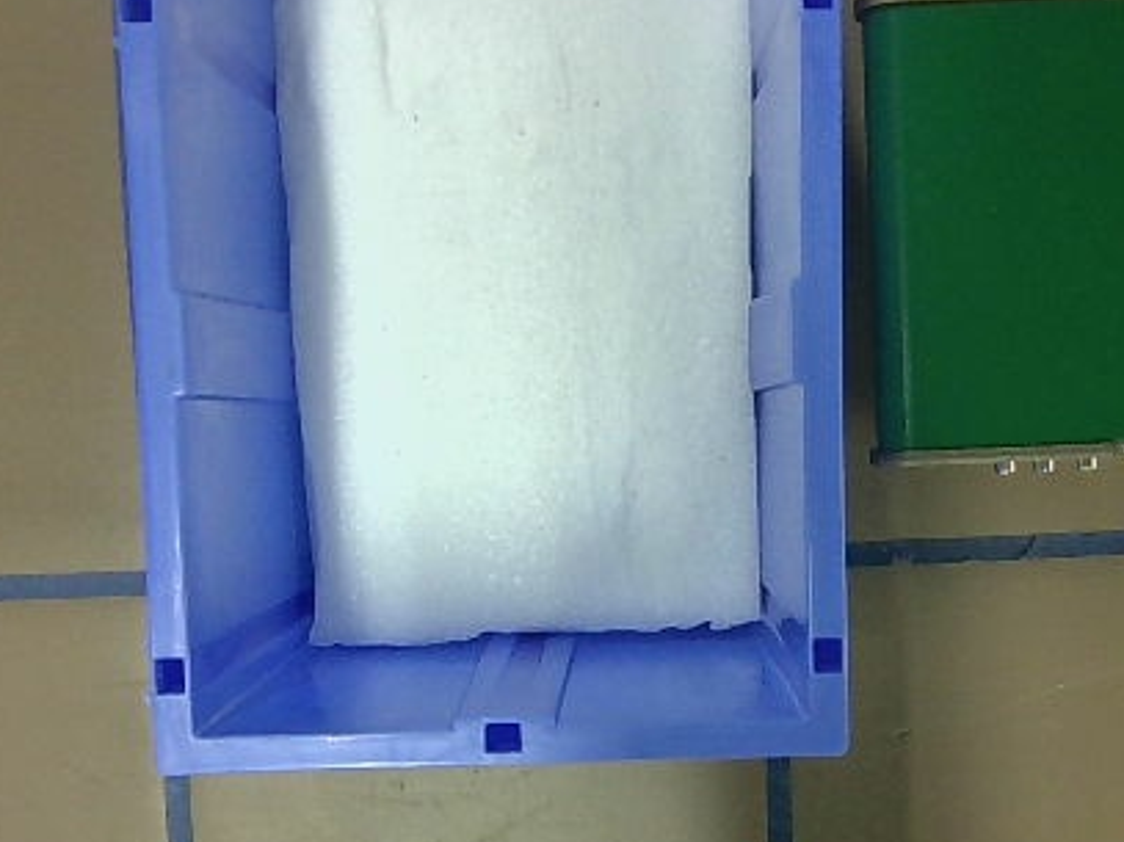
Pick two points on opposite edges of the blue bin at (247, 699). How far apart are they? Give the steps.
Actual size ~ 20.2 cm
Opposite edges: (133, 298), (837, 292)
Size in the image = sqrt((837 - 133)**2 + (298 - 292)**2) = 704 px
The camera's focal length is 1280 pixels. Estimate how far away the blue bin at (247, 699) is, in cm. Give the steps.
Distance = focal length * actual size / size in the image = 1280 * 20.2 / 704 = 36.7 cm
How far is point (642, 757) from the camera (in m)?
0.372
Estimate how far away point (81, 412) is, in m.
0.501
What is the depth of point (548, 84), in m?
0.466
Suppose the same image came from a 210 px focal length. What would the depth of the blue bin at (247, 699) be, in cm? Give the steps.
Distance = focal length * actual size / size in the image = 210 * 20.2 / 704 = 6.0 cm
